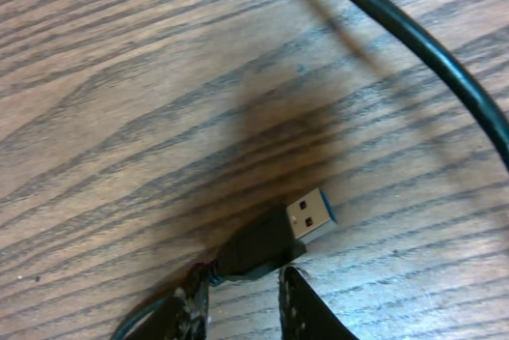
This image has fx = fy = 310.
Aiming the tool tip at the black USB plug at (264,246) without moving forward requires 0.6 cm to the right and 0.8 cm up.
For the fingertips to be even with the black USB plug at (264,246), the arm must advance 0.7 cm.
